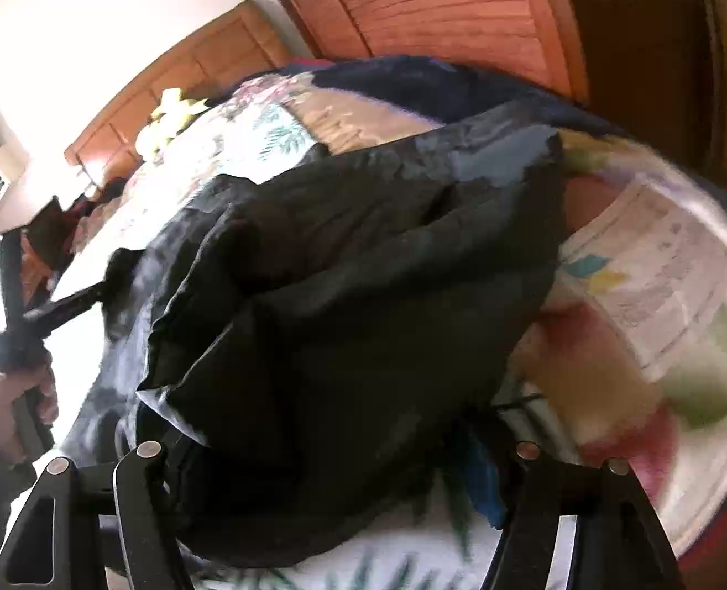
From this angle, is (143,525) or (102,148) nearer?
(143,525)

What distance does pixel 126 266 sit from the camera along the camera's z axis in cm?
25.7

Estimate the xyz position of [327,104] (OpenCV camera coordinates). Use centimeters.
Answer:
(-5.1, -29.7, 46.9)

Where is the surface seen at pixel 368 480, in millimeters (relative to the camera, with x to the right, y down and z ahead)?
(2, 57, 93)

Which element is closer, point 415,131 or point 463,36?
point 415,131

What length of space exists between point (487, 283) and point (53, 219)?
6.600ft

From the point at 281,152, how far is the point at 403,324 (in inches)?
16.15

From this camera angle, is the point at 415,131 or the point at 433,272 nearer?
the point at 433,272

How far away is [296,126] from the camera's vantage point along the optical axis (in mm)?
468

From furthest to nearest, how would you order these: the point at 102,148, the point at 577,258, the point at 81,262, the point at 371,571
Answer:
1. the point at 102,148
2. the point at 81,262
3. the point at 577,258
4. the point at 371,571

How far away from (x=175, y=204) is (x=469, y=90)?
0.721 meters

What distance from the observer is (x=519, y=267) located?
119 millimetres

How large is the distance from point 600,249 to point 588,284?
0.022 meters

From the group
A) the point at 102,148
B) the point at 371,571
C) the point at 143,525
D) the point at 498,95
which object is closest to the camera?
the point at 143,525

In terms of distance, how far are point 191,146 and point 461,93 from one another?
134.2 cm

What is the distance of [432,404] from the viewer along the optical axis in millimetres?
98

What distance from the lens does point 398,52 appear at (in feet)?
2.093

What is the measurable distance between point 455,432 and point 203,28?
2133mm

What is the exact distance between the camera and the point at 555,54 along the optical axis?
0.268 metres

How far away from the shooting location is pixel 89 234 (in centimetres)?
127.7

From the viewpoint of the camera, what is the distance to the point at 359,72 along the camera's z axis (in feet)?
1.673

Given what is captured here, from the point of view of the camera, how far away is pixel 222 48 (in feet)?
4.534

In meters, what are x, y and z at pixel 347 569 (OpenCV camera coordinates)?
(-0.003, 0.103, 0.097)
